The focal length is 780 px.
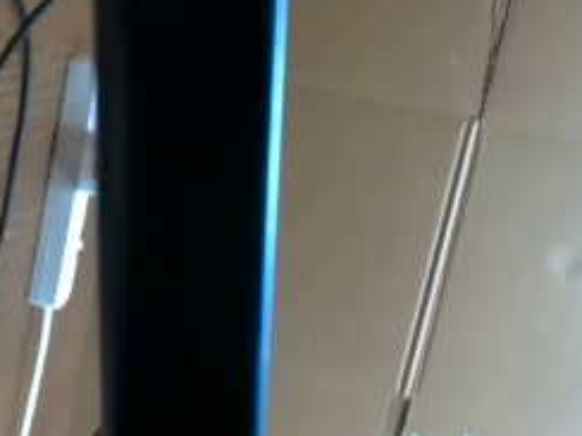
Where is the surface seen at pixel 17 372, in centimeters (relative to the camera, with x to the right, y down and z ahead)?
(-22.6, 12.8, 62.0)

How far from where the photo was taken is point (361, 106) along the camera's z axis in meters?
1.019

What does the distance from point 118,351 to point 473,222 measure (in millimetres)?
1028

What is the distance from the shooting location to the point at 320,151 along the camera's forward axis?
1024 millimetres

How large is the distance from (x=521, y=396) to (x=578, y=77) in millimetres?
424

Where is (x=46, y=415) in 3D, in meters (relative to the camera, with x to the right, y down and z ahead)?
(-0.257, 0.208, 0.794)

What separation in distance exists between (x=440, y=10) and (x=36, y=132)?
0.639 metres

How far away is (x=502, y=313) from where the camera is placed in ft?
3.510

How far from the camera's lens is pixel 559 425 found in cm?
109.6

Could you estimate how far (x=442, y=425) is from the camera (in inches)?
42.79

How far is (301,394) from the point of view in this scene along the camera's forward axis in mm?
1069

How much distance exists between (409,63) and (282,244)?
28.5 cm

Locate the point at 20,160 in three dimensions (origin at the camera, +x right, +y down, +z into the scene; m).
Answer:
(-0.180, -0.038, 0.495)

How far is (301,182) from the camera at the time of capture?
1027mm

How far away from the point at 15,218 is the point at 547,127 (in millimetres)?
745

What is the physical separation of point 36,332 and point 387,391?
0.560 m

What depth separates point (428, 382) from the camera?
1.077 m

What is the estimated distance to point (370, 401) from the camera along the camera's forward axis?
42.36 inches
